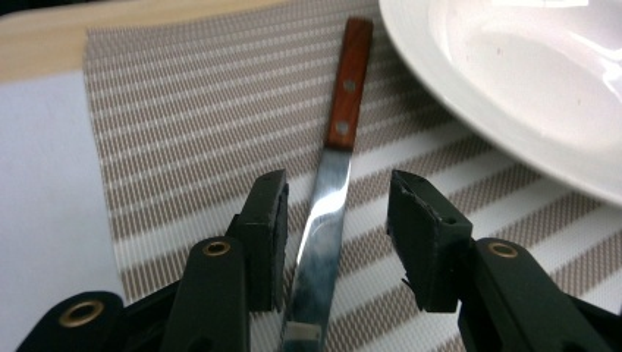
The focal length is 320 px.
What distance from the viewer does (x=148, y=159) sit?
132 mm

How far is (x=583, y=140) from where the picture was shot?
15.4cm

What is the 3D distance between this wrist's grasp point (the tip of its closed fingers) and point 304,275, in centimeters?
3.1

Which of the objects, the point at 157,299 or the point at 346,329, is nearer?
the point at 157,299

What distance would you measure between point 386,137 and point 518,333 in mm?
112

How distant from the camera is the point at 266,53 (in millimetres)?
175

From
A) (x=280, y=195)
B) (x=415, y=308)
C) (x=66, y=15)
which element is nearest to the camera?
(x=280, y=195)

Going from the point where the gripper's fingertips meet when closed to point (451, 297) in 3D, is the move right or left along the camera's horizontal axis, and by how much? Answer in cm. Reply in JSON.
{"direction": "right", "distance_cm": 2.2}

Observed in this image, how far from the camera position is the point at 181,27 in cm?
19.3

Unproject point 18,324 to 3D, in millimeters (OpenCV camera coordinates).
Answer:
(-90, 46, 97)

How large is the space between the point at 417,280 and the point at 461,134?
0.104 meters

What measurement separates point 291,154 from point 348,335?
0.245ft

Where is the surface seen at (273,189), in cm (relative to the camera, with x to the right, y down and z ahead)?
(-1.0, 0.4, 8.7)

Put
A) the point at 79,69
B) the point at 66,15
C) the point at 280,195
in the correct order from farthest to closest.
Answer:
the point at 66,15, the point at 79,69, the point at 280,195

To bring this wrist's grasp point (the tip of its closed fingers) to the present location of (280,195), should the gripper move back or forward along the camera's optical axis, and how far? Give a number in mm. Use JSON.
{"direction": "back", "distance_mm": 24}

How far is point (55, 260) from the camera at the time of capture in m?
0.108

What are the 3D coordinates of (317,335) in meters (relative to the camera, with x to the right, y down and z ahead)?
(0.003, 0.052, 0.103)

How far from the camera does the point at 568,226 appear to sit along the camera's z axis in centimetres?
13.5

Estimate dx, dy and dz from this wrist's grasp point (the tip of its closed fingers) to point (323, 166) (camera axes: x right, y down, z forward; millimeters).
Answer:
(-5, -10, 23)

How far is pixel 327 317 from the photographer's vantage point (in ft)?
0.347

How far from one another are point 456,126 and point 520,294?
120 mm

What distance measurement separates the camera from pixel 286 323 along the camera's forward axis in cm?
10.4

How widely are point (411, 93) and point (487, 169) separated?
0.180 ft

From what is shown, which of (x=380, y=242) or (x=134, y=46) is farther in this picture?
(x=134, y=46)

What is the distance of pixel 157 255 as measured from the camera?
0.112 m

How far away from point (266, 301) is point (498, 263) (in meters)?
0.050
